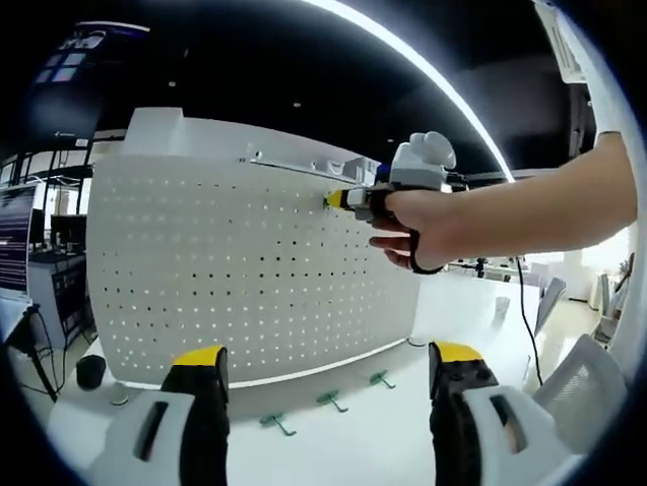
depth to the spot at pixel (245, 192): 29.4 centimetres.
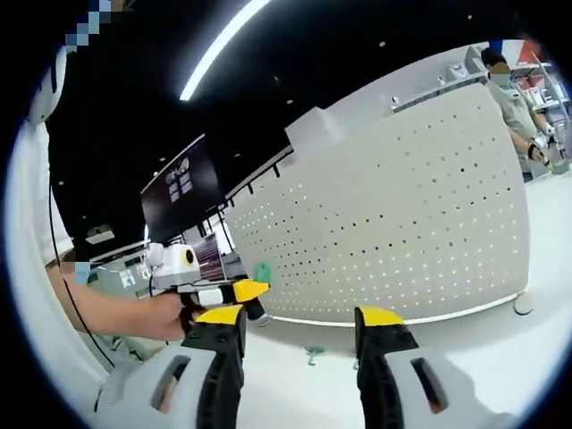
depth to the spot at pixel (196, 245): 89.5 centimetres.
